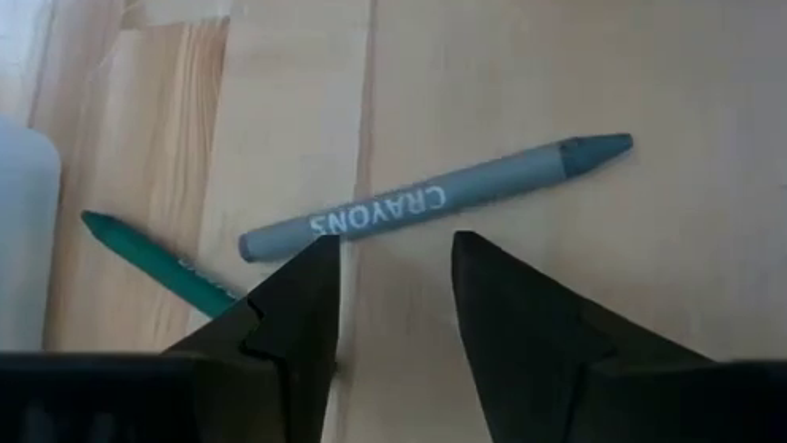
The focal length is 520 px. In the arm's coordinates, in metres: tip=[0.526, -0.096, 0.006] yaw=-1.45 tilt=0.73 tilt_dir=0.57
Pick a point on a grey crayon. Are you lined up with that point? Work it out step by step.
Grey crayon: at (437, 197)
Where the gripper would land if lowered straight down: (404, 261)
Error right in the image ~ 0.009 m
Error up in the image ~ 0.013 m
Image right, in the arm's axes = (cos(yaw), sin(yaw)) = (cos(-1.45), sin(-1.45)) = (0.121, -0.993)
Image up, in the arm's axes = (-sin(yaw), cos(yaw)) = (0.993, 0.121)
Move = error right * image right + error up * image up = 0.009 * (0.121, -0.993) + 0.013 * (0.993, 0.121) = (0.014, -0.007) m
Goal = tip + move = (0.526, -0.096) + (0.014, -0.007) = (0.540, -0.103) m
Distance to move = sqrt(0.014**2 + (-0.007)**2) = 0.016 m
Lined up (within 0.02 m)? 0.016 < 0.02, so yes
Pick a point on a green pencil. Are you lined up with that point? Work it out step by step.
Green pencil: at (159, 262)
Where the gripper would land if lowered straight down: (404, 261)
Error right in the image ~ -0.063 m
Error up in the image ~ 0.002 m
Image right, in the arm's axes = (cos(yaw), sin(yaw)) = (cos(-1.45), sin(-1.45)) = (0.121, -0.993)
Image up, in the arm's axes = (-sin(yaw), cos(yaw)) = (0.993, 0.121)
Move = error right * image right + error up * image up = -0.063 * (0.121, -0.993) + 0.002 * (0.993, 0.121) = (-0.006, 0.063) m
Goal = tip + move = (0.526, -0.096) + (-0.006, 0.063) = (0.520, -0.033) m
Distance to move = sqrt((-0.006)**2 + 0.063**2) = 0.063 m
Lined up (within 0.02 m)? 0.063 >= 0.02, so no
